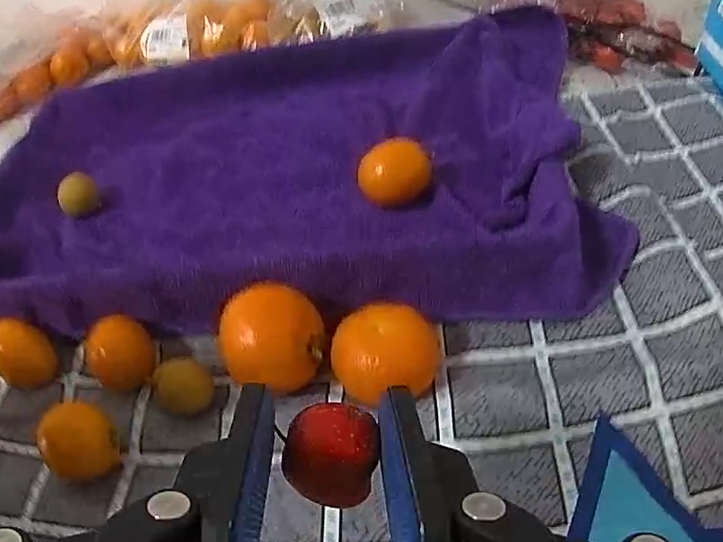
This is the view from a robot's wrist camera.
(1) If a crop mistakenly cut the small green-brown fruit at x=78, y=193 out of the photo, which half was removed, left or right?
Solution: Left
(2) If a waterline drawn on the image rose steadily from its bottom edge, which of the small green-brown fruit at x=78, y=193 or the small red fruit at x=328, y=452 would it reach first?
Solution: The small red fruit
(3) Which arrow key, right or left, moves a cursor on this image from the small green-brown fruit at x=78, y=193 toward the small orange at x=391, y=170?
Solution: Right
(4) If the small green-brown fruit at x=78, y=193 and the small red fruit at x=328, y=452 swapped places, would the small green-brown fruit at x=78, y=193 look bigger to the camera afterward?
Solution: Yes
(5) Would it be accurate to say the small red fruit at x=328, y=452 is farther from the camera than the small orange at x=391, y=170?
Solution: No
